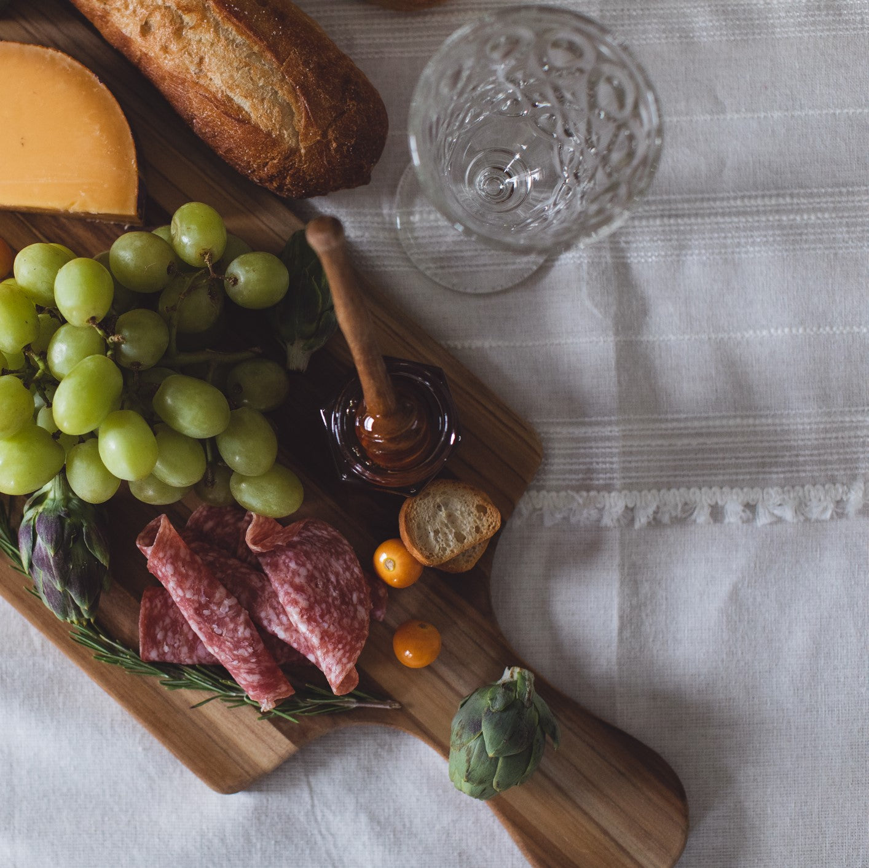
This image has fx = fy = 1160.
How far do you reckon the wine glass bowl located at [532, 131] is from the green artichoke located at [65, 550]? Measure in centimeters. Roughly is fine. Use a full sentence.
The actual distance between the wine glass bowl located at [532, 131] and the green artichoke located at [65, 550] is close to 23 centimeters.

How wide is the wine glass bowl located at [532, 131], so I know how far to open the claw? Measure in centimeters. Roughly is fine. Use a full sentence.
The estimated width of the wine glass bowl located at [532, 131] is 9 centimeters.

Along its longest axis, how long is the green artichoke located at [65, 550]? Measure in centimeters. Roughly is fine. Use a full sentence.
Judging from the image, the green artichoke located at [65, 550] is about 5 centimeters long.

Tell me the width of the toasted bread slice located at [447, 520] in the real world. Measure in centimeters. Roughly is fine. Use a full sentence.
The estimated width of the toasted bread slice located at [447, 520] is 4 centimeters.

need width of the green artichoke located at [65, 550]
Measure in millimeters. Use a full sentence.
The green artichoke located at [65, 550] has a width of 32 millimeters.

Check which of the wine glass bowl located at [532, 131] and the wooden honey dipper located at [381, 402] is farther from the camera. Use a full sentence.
Of the wine glass bowl located at [532, 131] and the wooden honey dipper located at [381, 402], the one farther from the camera is the wine glass bowl.

